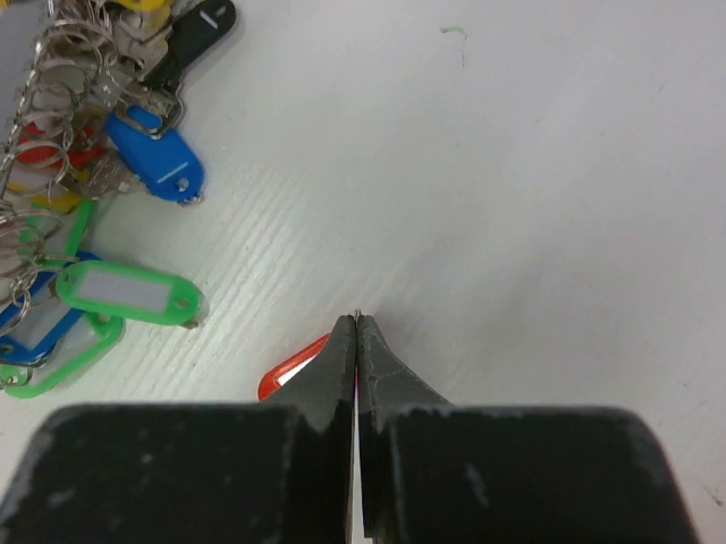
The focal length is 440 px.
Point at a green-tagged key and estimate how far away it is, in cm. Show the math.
Position in the image: (92, 286)
Opposite edges: (124, 318), (134, 266)
Apparent size = √((134 − 124)² + (318 − 266)²) = 53 px
True size ≈ 2.0 cm
Depth = focal length × true size ÷ apparent size = 440 × 2.0 ÷ 53 = 16.6 cm
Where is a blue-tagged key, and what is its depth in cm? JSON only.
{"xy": [165, 163], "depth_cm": 17.1}
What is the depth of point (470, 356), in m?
0.17
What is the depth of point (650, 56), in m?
0.18
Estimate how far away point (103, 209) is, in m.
0.18
